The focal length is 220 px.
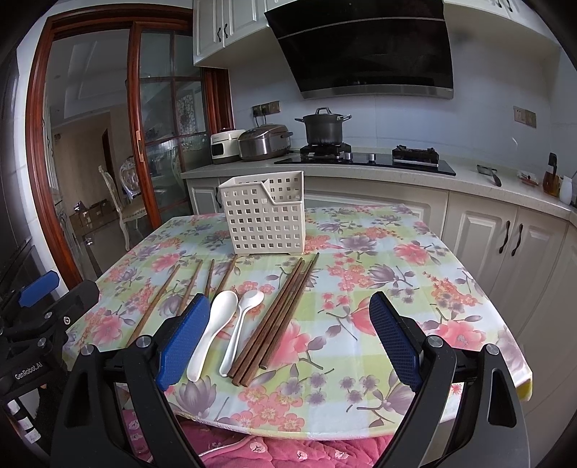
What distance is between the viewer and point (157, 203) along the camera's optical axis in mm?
1419

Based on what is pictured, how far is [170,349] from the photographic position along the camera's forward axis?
68mm

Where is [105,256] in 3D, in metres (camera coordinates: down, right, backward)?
(0.245, -2.441, -2.189)

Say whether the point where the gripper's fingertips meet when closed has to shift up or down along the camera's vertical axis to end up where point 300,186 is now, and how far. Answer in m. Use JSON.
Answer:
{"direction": "up", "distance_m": 0.140}

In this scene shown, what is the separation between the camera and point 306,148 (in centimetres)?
106.3

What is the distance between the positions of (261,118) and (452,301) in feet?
5.535

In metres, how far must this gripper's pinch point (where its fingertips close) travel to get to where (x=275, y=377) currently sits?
0.139

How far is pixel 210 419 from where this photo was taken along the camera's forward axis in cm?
15.7

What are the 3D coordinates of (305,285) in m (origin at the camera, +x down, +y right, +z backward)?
(0.075, 0.025, -0.344)

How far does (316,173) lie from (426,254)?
564 millimetres

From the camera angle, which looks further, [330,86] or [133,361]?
[330,86]

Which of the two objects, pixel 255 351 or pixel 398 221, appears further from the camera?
pixel 398 221

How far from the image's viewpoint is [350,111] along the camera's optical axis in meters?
1.171

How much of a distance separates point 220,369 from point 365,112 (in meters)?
1.393

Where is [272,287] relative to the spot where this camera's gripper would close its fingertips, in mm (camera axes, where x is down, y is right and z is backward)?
(43, -29, -220)

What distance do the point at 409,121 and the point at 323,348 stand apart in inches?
50.45

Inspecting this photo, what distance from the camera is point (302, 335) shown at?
258 mm

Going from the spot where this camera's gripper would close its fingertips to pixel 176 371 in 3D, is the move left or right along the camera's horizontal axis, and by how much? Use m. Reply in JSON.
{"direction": "left", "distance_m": 0.046}

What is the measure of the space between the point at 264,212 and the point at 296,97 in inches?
51.06

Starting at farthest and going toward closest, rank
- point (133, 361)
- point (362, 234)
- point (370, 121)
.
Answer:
1. point (370, 121)
2. point (362, 234)
3. point (133, 361)

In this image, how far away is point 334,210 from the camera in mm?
646

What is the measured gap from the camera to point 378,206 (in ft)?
2.129

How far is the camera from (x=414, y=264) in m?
0.361

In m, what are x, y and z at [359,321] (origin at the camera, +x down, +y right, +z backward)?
(0.109, 0.091, -0.268)

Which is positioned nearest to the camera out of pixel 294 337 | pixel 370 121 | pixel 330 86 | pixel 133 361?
pixel 133 361

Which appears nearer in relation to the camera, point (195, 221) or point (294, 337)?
point (294, 337)

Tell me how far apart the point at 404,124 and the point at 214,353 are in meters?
1.356
